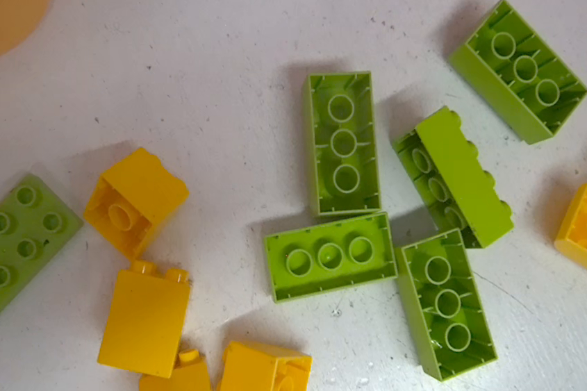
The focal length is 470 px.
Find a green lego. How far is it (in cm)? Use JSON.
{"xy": [508, 62], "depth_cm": 24.2}
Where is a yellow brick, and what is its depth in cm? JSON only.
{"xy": [262, 387], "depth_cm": 21.0}
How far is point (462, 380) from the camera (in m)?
0.249
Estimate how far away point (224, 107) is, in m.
0.240
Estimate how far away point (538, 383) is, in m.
0.254
